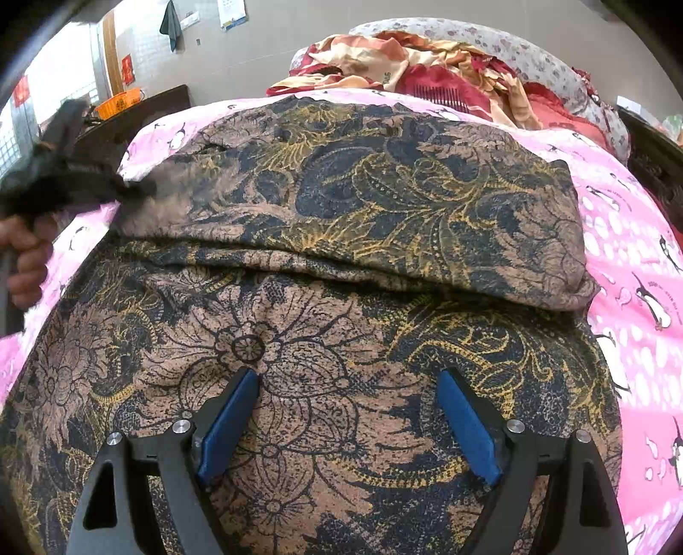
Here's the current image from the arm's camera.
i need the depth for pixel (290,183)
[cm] 17.6
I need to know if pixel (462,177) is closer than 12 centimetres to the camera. No.
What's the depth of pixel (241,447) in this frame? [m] 0.082
